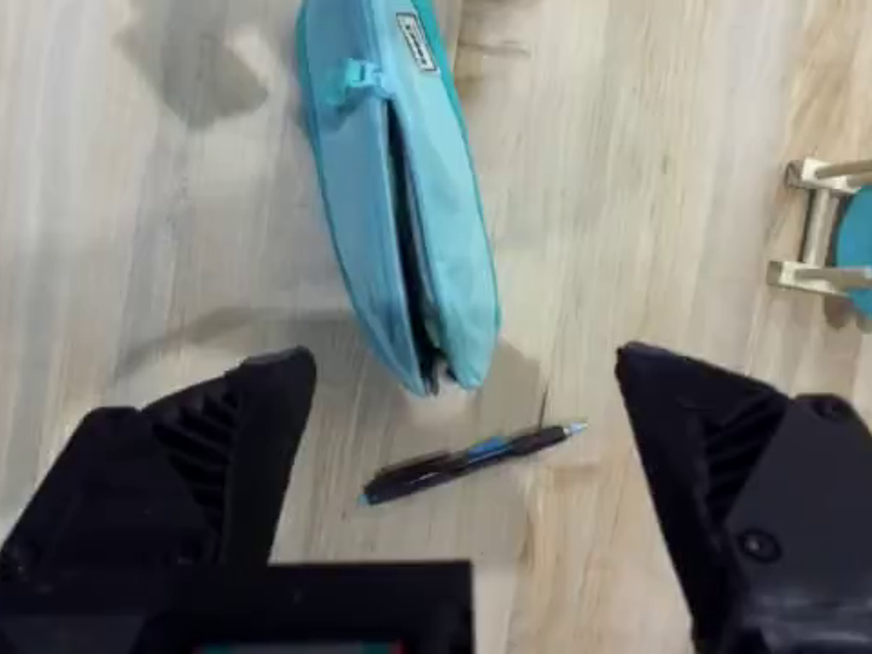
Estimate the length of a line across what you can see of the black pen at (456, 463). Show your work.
Actual size ≈ 14.4 cm
Edge pixels: (363, 491), (584, 425)
Size in the image = √((584 - 363)² + (491 - 425)²) = 231 px
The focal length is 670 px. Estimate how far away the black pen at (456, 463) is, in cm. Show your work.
Distance from the camera = focal length × actual size / size in the image = 670 × 14.4 / 231 = 41.8 cm
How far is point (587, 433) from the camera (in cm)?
42.9
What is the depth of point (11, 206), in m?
0.349
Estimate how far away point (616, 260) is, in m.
0.425
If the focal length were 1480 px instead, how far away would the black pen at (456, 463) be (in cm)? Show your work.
Distance from the camera = focal length × actual size / size in the image = 1480 × 14.4 / 231 = 92.3 cm
